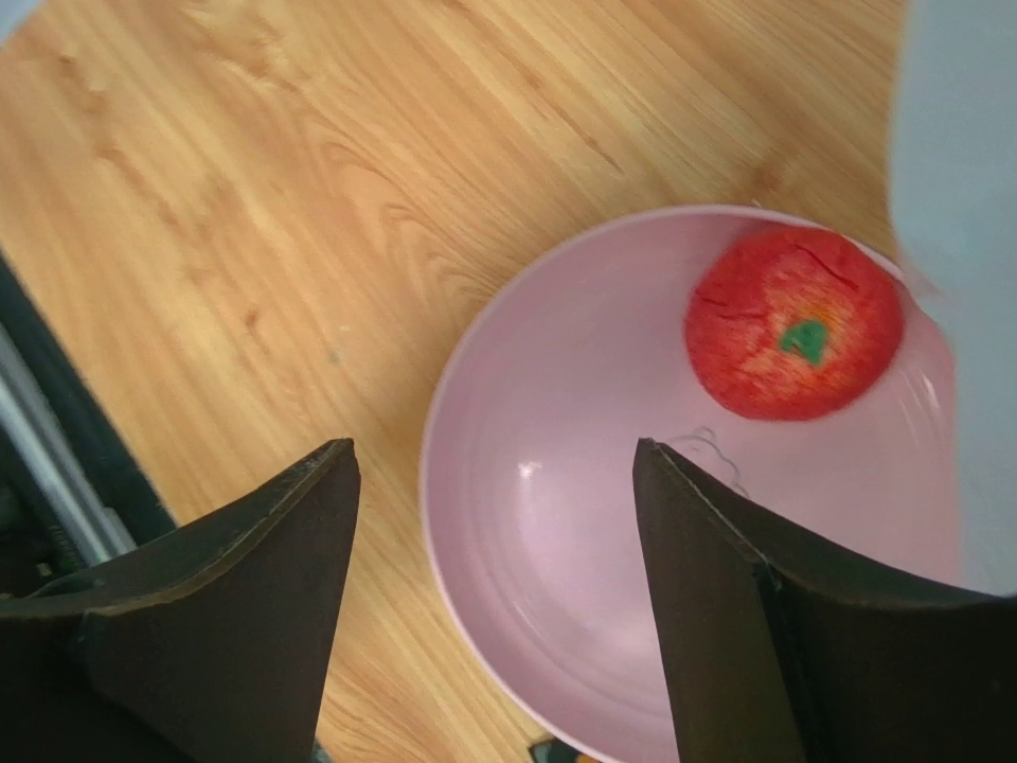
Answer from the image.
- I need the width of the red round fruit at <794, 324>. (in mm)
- 57 millimetres
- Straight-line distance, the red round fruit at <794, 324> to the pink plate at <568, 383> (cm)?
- 10 centimetres
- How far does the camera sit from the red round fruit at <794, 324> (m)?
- 0.19 metres
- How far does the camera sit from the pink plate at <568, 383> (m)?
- 0.27 metres
